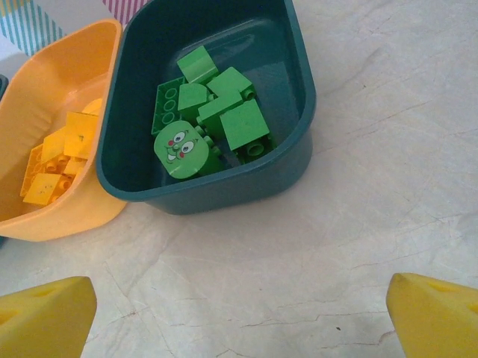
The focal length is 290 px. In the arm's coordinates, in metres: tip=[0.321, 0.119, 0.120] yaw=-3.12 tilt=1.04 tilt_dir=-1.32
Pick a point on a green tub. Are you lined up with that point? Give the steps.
Green tub: at (223, 195)
Where the gripper would land if it went straight down: (302, 320)
Gap right in the picture ≈ -0.038 m
Gap up in the picture ≈ 0.077 m
Picture right, in the arm's axes = (cos(yaw), sin(yaw)) = (cos(-3.12), sin(-3.12)) = (-1.000, -0.022)
Picture up, in the arm's axes = (-sin(yaw), cos(yaw)) = (0.022, -1.000)
Move = gap right · picture right + gap up · picture up = -0.038 · (-1.000, -0.022) + 0.077 · (0.022, -1.000) = (0.040, -0.076) m
New position = tip + move = (0.321, 0.119) + (0.040, -0.076) = (0.361, 0.043) m
Distance to move = √(0.040² + (-0.076)²) = 0.086 m
Lined up (within 0.02 m)? 0.086 ≥ 0.02, so no
